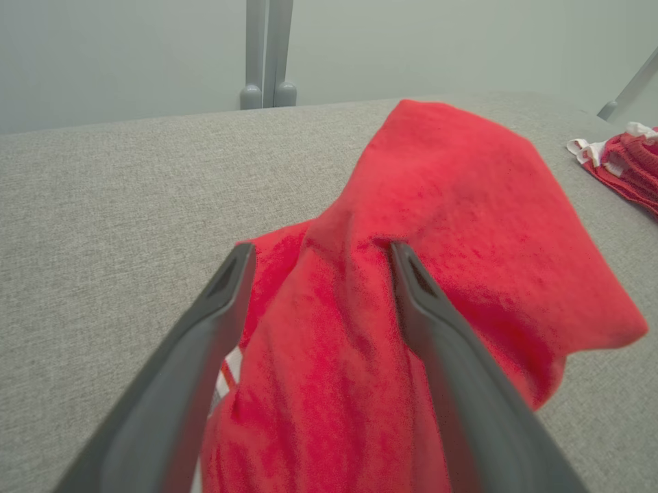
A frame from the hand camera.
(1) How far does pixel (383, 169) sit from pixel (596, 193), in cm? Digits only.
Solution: 30.0
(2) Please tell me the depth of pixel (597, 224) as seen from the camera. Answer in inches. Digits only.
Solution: 10.8
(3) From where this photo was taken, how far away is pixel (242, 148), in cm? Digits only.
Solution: 25.1
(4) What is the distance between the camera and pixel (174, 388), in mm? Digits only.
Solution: 62
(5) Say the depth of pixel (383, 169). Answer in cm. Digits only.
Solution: 10.9
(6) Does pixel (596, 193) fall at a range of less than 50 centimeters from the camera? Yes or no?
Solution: yes
